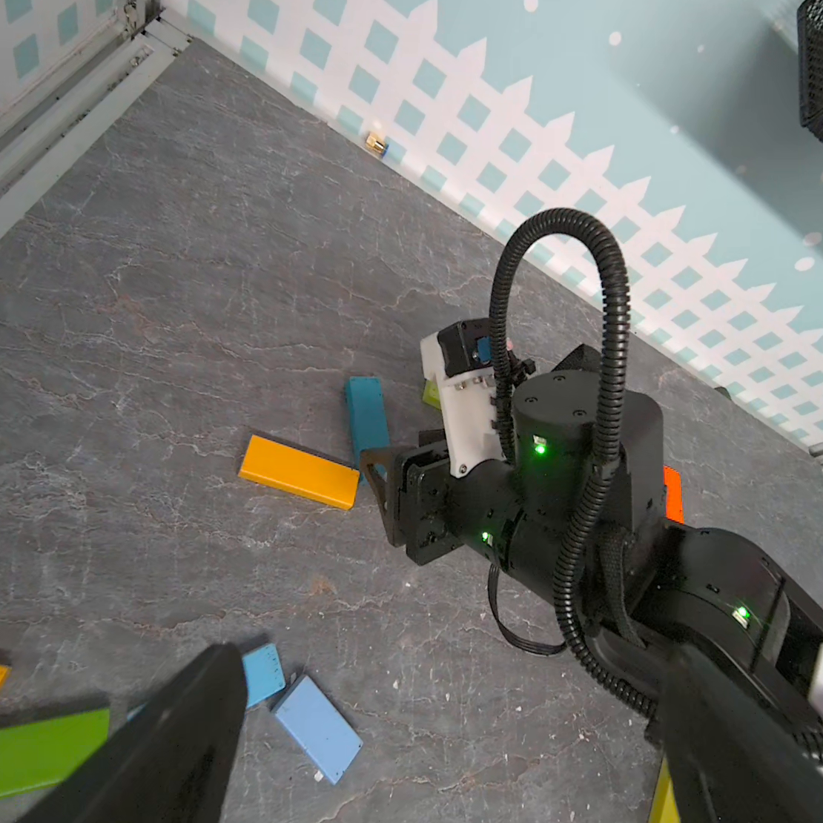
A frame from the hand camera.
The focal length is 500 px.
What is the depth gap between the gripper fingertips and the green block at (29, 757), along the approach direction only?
9 centimeters in the pointing direction.
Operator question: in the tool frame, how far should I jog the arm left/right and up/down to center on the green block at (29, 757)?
The gripper should go 22 centimeters left and 19 centimeters down.
